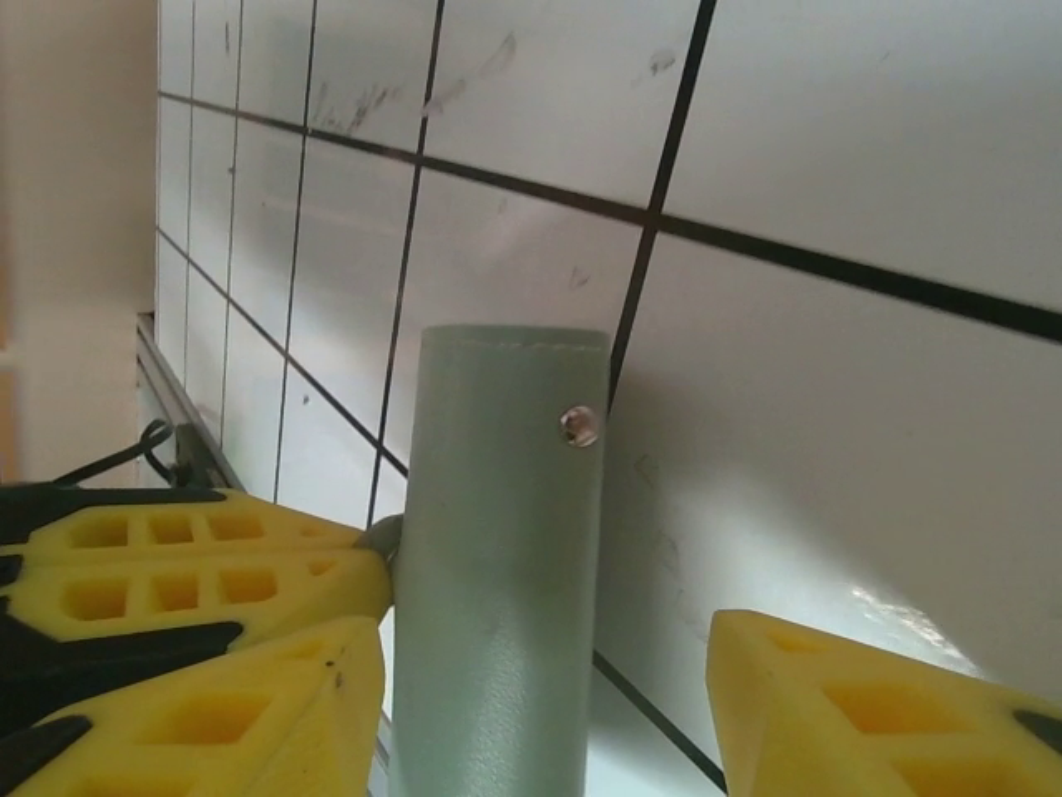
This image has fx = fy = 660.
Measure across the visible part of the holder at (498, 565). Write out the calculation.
True size ≈ 3.9 cm
Opposite edges: (397, 557), (596, 569)
Apparent size = √((596 − 397)² + (569 − 557)²) = 199 px
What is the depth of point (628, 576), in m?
0.147
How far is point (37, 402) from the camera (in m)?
0.588
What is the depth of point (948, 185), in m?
0.093
